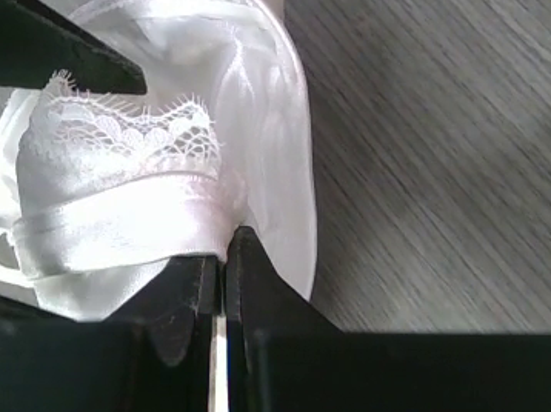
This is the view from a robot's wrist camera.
[request] Depth to the spot at (314, 163), please.
[reply] Roughly 20.7 cm from the viewpoint.
[request] If you measured straight from the spot at (354, 142) to the spot at (516, 179) with a ruler, what would you get?
[reply] Best guess: 5.0 cm.
[request] The spot at (170, 322) or the spot at (434, 220), farther from camera?
[reply] The spot at (434, 220) is farther.
[request] If I drew a straight line from the spot at (530, 117) to the spot at (388, 269), how long would it be?
[reply] Somewhere around 6.3 cm.
